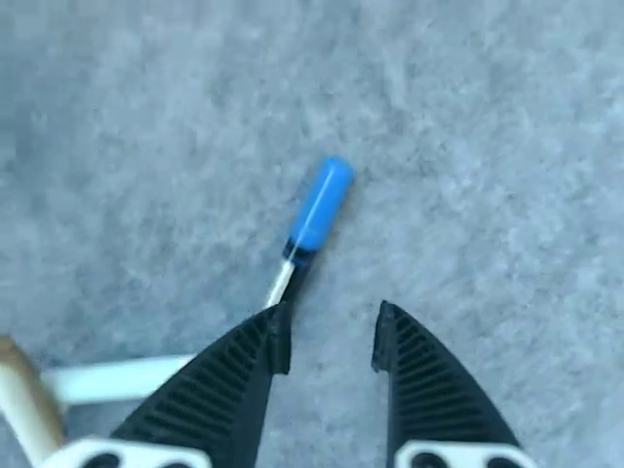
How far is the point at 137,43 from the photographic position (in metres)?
0.124

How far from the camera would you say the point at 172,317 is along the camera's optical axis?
15.3cm

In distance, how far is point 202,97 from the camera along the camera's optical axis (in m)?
0.127

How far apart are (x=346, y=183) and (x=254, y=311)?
0.182 ft

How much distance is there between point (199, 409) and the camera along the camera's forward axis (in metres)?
0.087

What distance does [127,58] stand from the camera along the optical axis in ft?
0.412

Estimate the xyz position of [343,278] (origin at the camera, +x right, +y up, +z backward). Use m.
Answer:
(0.006, -0.014, -0.142)

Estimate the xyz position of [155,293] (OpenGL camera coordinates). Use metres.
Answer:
(-0.057, -0.020, -0.150)

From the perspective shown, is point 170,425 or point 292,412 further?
point 292,412

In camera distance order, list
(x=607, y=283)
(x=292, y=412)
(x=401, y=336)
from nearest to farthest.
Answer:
(x=401, y=336), (x=607, y=283), (x=292, y=412)

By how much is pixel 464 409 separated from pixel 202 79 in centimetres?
10.7

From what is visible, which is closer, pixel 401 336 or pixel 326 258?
pixel 401 336

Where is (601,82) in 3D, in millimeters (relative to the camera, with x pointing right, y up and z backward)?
(73, 40, -116)

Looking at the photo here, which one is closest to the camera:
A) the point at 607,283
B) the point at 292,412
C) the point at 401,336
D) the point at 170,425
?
the point at 170,425

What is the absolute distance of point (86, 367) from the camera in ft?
0.523

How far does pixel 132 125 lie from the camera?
0.132 meters

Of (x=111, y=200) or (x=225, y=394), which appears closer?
(x=225, y=394)

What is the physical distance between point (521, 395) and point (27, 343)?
0.584ft

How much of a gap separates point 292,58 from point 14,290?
126 millimetres

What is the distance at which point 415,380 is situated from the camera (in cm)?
9.6

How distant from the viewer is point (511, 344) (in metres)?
0.145

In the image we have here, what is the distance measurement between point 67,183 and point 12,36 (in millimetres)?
45

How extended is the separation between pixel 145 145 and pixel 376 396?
11.4 cm
